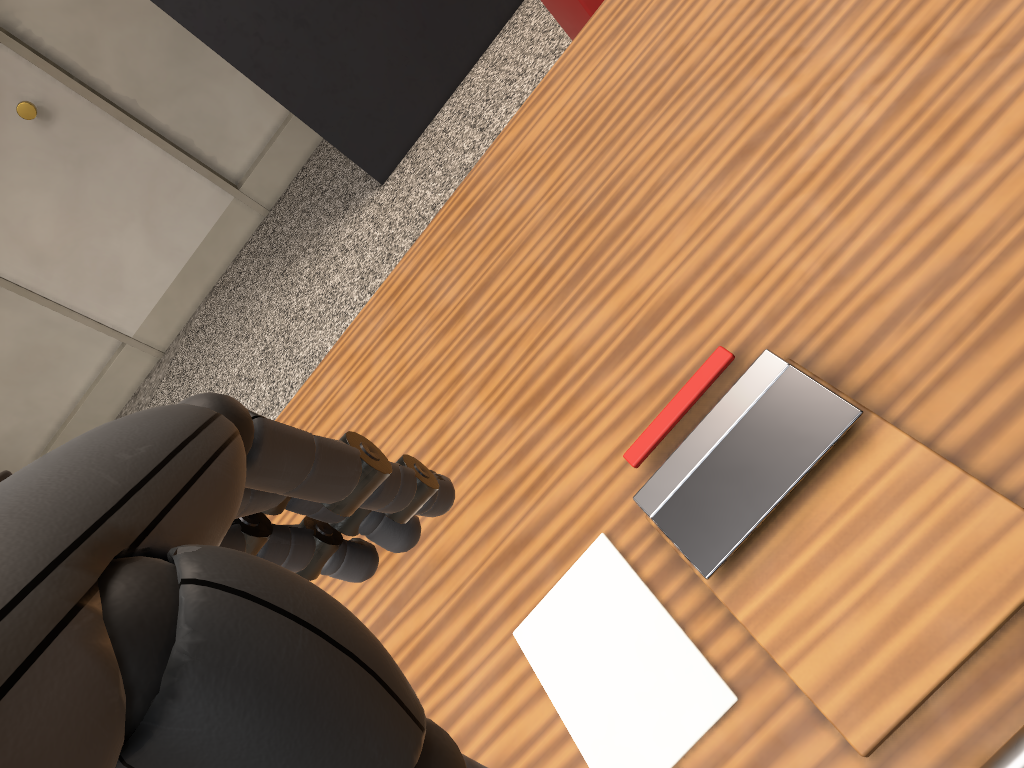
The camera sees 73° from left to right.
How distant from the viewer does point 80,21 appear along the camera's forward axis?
9.689ft

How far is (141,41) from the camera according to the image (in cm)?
308.0

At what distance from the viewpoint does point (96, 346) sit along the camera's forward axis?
364.7 cm

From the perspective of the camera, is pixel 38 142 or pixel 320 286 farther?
pixel 38 142

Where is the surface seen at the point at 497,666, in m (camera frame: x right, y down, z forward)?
(-0.010, 0.203, 0.501)

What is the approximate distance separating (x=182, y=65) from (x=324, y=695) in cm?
376.4

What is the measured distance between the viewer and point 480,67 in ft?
8.951

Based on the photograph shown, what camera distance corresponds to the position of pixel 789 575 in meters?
0.389

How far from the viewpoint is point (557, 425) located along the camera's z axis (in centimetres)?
56.4

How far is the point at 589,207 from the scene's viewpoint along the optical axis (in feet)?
2.151

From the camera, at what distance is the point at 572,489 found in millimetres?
526

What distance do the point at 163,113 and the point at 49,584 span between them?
3.785m

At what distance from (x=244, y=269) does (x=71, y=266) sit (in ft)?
2.573

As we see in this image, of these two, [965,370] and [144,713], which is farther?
[965,370]

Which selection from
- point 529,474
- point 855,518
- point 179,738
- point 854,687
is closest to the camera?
point 179,738

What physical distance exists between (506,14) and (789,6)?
2420 mm

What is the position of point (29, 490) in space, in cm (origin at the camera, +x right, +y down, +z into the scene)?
(-5.2, 1.2, 7.5)

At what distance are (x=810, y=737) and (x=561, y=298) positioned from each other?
1.275ft

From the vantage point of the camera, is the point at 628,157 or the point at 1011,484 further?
the point at 628,157

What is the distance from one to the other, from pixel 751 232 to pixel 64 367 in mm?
3996

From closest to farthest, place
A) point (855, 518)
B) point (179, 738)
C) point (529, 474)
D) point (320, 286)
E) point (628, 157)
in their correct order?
point (179, 738) → point (855, 518) → point (529, 474) → point (628, 157) → point (320, 286)

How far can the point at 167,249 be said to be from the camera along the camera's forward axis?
3.486m

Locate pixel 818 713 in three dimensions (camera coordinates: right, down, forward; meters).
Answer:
(0.158, 0.170, 0.359)
